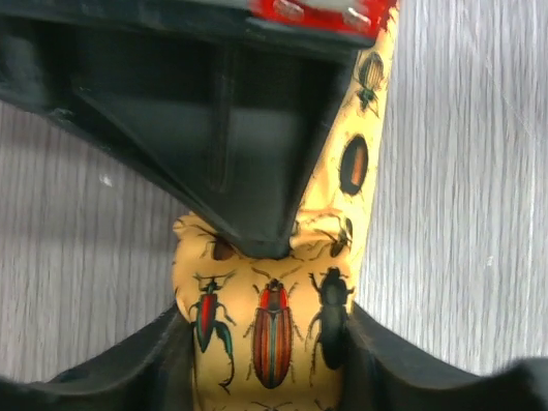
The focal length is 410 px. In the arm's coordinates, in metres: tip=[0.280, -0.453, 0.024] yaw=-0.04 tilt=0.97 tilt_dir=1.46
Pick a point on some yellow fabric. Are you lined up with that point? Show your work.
Yellow fabric: pixel (236, 387)
Spot straight below the gripper: (267, 300)
Gap right in the image ≈ -0.012 m
Gap up in the image ≈ -0.022 m
Image right, in the arm's axes = (cos(yaw), sin(yaw)) = (cos(-0.04), sin(-0.04)) = (0.999, -0.040)
Image up, in the arm's axes = (-sin(yaw), cos(yaw)) = (0.040, 0.999)
Move = gap right * image right + gap up * image up = -0.012 * (0.999, -0.040) + (-0.022) * (0.040, 0.999) = (-0.013, -0.021) m
Target = tip + move = (0.280, -0.453) + (-0.013, -0.021) = (0.267, -0.474) m
Distance to move = sqrt((-0.013)^2 + (-0.021)^2) = 0.025 m
Lined up (within 0.02 m)? 0.025 >= 0.02, so no
